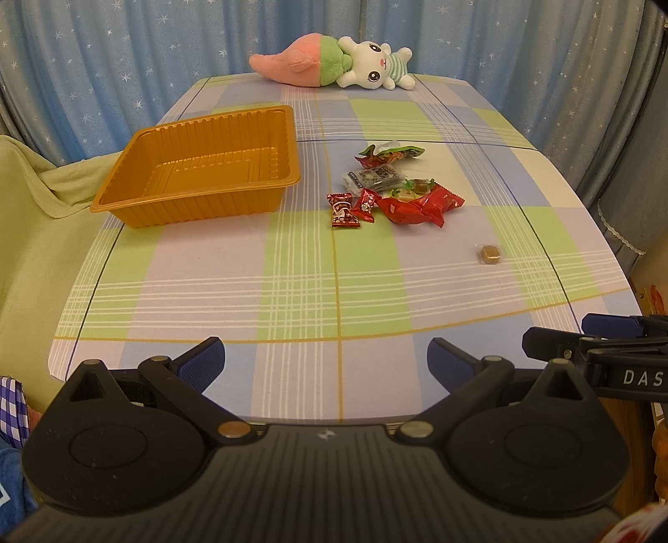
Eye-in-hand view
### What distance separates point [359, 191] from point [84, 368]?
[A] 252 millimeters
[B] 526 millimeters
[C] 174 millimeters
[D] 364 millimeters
[D]

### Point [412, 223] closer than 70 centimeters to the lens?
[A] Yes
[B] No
[A]

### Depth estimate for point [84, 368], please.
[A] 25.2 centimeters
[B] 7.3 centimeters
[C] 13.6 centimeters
[B]

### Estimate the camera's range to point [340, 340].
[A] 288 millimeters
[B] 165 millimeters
[A]

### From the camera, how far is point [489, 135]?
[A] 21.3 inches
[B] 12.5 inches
[A]

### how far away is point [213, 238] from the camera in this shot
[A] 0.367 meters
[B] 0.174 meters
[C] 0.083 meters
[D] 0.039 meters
[A]

